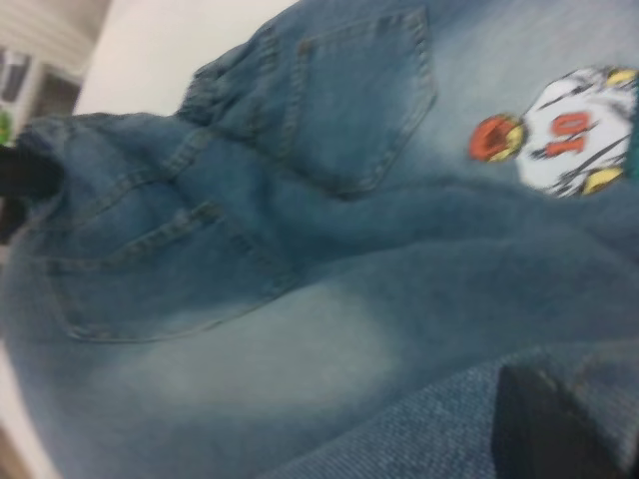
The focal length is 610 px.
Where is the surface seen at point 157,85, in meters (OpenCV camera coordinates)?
(-0.173, -0.176, 0.675)

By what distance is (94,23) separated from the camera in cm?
86.3

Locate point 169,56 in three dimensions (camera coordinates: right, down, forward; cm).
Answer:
(-16.0, -20.8, 67.4)

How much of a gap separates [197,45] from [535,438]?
610mm

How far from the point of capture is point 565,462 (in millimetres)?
89

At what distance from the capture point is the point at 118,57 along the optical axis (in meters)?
0.77

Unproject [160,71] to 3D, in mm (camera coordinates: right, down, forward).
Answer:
(-171, -193, 680)

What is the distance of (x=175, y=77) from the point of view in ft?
2.14

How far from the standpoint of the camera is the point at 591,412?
4.15 inches

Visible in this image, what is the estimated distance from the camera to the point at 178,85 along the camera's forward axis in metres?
0.64

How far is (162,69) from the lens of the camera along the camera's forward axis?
2.223 ft

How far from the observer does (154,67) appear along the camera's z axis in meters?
0.69

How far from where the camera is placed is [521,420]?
0.347 ft
